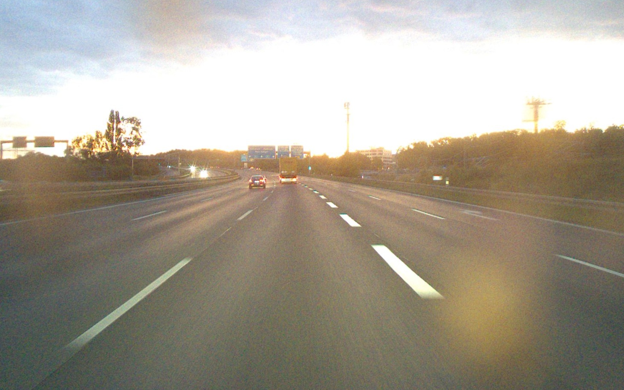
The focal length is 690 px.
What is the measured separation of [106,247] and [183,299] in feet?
23.1

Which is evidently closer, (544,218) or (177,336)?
(177,336)

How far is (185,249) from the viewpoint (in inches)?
577

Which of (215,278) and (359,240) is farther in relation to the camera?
(359,240)

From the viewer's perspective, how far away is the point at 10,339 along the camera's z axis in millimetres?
6554

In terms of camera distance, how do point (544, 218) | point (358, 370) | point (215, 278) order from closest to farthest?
point (358, 370)
point (215, 278)
point (544, 218)

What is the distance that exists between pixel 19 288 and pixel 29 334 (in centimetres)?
321

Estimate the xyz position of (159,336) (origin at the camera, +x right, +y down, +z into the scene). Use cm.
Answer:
(-148, 131, 672)

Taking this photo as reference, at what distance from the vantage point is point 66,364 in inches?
225

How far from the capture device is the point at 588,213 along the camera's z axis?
77.0 feet

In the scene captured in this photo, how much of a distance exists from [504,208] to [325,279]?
2240 centimetres

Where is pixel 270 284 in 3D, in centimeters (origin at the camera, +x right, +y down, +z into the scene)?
(-59, 123, 1004)

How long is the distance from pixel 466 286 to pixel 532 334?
2.96m

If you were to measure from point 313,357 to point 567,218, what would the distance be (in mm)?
19856

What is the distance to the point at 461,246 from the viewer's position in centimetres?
1527

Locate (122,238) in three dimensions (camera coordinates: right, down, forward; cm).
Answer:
(-475, 104, 1727)

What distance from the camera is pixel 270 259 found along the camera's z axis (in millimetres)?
12876

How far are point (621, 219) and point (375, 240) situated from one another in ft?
28.4

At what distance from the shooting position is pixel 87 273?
438 inches

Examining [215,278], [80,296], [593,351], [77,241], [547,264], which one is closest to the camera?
[593,351]

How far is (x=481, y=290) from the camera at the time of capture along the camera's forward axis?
9533mm

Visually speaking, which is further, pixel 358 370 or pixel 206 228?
pixel 206 228

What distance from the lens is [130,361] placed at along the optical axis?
19.1 feet
